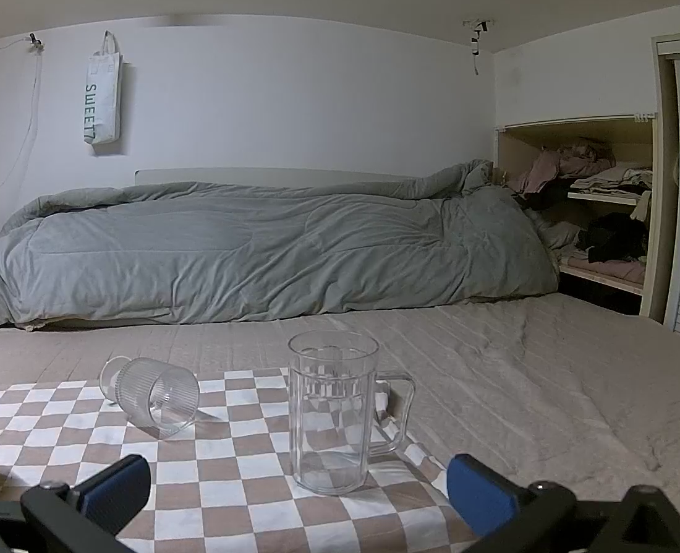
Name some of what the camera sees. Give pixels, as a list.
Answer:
- clear jug (334, 410)

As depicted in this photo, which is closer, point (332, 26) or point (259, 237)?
point (259, 237)

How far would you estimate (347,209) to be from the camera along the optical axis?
1470 millimetres

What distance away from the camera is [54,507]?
2.57 inches

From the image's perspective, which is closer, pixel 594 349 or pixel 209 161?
pixel 594 349

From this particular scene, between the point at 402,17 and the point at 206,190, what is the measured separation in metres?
0.938

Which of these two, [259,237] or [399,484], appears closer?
[399,484]

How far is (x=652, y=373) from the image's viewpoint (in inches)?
31.17

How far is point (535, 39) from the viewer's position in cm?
149.6

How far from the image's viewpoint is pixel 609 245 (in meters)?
1.438

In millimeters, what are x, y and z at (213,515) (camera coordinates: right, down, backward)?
(-102, 192, -328)

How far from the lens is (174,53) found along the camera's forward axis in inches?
54.69

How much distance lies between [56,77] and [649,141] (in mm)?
2037

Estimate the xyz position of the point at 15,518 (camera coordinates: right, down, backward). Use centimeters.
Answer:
(-6.3, 4.5, -6.4)

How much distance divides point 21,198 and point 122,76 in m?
0.543

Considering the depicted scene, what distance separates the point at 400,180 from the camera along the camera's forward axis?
65.74 inches

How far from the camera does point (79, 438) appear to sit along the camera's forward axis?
420 millimetres

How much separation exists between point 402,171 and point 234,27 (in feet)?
2.676
